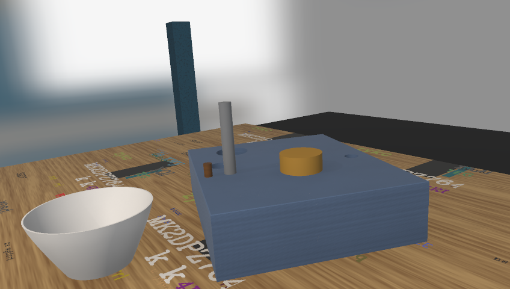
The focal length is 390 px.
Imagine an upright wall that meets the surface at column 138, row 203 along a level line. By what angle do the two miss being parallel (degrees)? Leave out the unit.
22
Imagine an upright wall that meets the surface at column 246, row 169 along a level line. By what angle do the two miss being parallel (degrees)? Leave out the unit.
90
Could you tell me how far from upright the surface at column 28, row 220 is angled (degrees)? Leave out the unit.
18
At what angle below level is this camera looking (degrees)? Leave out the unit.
13
